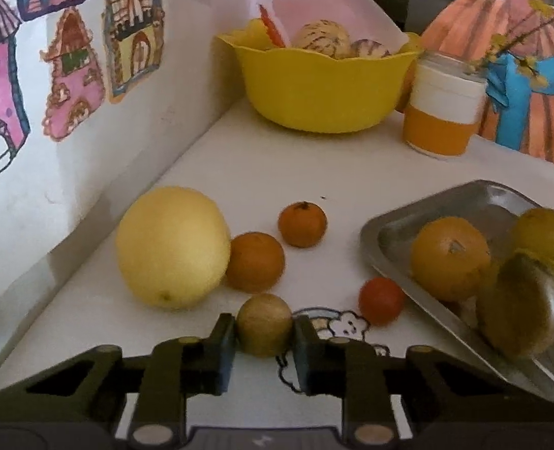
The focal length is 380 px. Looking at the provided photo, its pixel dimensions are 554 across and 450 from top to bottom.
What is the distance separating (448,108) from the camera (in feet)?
1.12

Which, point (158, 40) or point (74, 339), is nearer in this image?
point (74, 339)

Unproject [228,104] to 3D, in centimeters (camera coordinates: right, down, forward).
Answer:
(-5.5, -13.9, 41.7)

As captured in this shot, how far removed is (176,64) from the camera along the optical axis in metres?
0.27

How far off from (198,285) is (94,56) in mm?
121

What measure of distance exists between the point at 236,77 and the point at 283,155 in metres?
0.15

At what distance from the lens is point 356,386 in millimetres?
79

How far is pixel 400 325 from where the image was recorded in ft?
0.60

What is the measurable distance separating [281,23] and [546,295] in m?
0.29

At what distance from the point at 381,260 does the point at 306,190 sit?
102 mm

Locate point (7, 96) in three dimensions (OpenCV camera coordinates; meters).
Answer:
(-0.099, -0.048, 0.107)

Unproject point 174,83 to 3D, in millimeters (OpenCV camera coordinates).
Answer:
(-79, -111, 272)

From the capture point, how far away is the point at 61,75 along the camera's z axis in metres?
0.13

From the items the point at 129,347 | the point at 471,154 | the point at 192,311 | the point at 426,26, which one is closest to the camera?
the point at 129,347

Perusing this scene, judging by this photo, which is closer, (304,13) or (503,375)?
(503,375)

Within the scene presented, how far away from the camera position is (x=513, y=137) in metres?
0.67

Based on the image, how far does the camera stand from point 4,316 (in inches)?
5.38

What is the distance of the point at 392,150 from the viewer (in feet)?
1.23

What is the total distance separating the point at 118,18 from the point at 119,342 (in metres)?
0.17

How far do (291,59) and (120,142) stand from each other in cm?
16.8

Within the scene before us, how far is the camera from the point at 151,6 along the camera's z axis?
204 millimetres

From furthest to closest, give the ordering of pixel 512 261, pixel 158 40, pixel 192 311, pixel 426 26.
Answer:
pixel 426 26 → pixel 158 40 → pixel 192 311 → pixel 512 261

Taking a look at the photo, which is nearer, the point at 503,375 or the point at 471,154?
the point at 503,375
